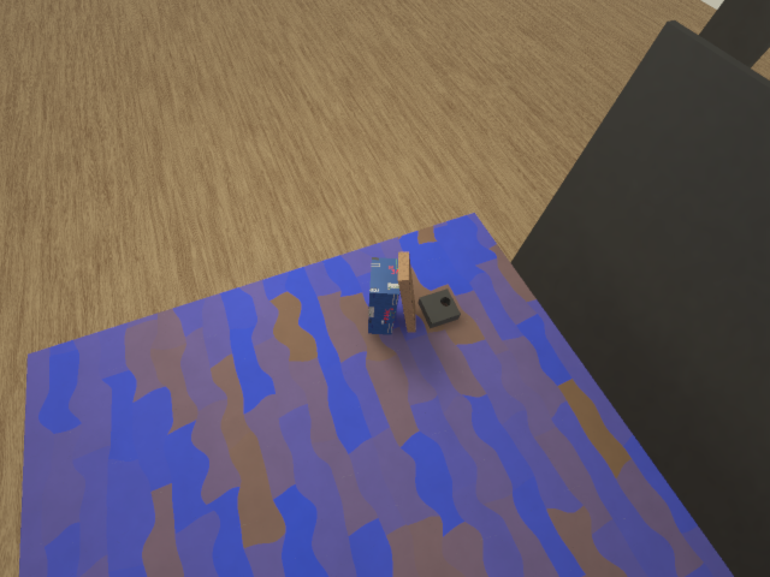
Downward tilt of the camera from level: 60 degrees
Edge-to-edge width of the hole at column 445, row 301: 0.9 inches
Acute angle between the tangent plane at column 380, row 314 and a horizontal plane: 90 degrees
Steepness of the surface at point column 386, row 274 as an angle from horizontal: 0 degrees
